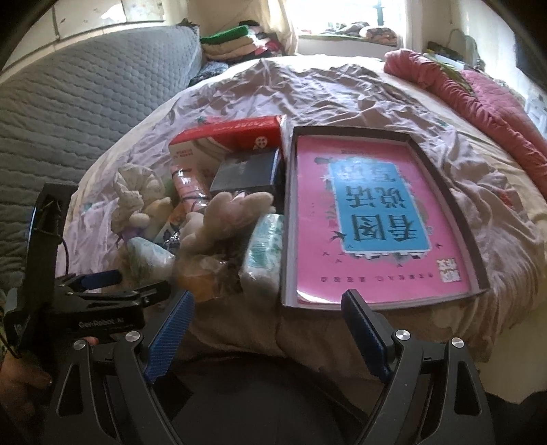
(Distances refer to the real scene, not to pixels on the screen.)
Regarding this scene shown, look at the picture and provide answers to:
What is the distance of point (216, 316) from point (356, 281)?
0.140m

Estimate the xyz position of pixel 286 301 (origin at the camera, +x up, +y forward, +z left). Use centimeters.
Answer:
(-5.3, 16.0, -1.3)

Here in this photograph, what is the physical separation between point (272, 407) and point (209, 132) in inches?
13.22

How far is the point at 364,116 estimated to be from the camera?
0.373m

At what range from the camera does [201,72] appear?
45.98 inches

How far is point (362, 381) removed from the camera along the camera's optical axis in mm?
173

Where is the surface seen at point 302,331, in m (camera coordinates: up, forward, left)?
(-0.089, 0.179, -0.030)

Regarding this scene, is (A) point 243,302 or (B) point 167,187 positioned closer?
(A) point 243,302

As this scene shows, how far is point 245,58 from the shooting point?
1.357 m

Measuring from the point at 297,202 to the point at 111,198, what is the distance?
1.258ft

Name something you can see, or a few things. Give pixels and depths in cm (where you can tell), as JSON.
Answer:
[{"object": "pink-lined box", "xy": [373, 219], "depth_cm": 23.1}, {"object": "red quilt", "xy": [479, 96]}, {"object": "rabbit", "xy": [222, 222], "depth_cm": 19.6}, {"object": "grey headboard", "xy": [85, 102]}]

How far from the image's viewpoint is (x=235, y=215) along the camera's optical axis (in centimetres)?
19.3

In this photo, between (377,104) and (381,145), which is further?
(377,104)

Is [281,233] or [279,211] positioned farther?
[279,211]

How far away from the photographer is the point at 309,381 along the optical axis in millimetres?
167

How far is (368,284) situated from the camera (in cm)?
18.6

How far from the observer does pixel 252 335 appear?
0.594ft

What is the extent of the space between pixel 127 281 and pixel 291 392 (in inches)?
9.00
